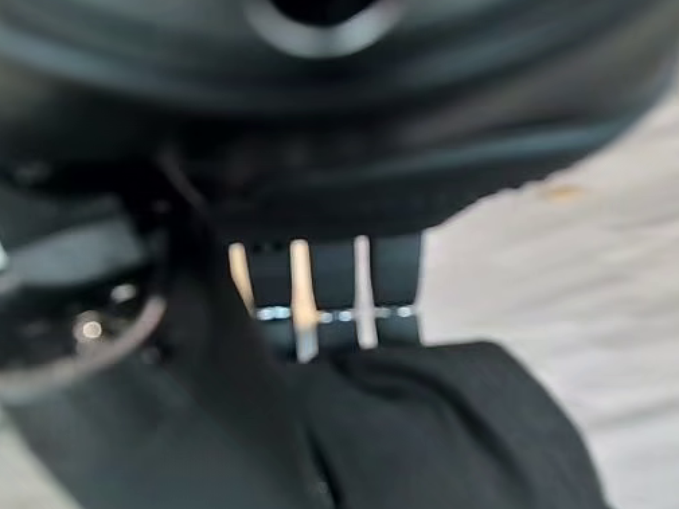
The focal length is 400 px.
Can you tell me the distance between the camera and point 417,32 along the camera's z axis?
49 mm

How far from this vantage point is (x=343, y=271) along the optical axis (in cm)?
15.2

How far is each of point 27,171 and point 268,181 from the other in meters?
0.032

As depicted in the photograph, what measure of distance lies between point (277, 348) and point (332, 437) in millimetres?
43

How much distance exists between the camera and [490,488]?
9.9 cm

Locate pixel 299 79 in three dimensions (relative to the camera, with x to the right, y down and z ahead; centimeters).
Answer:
(-0.5, -2.1, 5.0)

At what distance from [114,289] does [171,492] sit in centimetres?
3.4

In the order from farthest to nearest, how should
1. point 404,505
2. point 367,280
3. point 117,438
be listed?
point 367,280 → point 404,505 → point 117,438

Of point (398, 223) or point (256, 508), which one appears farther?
point (398, 223)

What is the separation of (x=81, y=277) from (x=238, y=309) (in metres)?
0.026

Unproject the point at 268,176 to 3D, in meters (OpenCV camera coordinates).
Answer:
(-0.011, -0.012, 0.063)

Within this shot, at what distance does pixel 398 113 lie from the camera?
56mm

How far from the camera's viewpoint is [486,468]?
0.101m

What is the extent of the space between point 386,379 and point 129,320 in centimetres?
7.9

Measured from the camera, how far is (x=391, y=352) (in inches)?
4.93

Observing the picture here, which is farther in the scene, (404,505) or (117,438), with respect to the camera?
(404,505)

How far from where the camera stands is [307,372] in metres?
0.121

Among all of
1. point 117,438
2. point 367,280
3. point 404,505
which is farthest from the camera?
point 367,280

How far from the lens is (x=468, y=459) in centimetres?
10.2

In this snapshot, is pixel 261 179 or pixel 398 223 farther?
pixel 398 223

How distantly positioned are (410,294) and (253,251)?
6.3 cm

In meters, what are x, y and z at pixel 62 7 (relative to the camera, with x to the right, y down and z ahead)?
(-0.030, -0.027, 0.045)

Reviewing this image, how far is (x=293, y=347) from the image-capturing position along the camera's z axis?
0.474ft
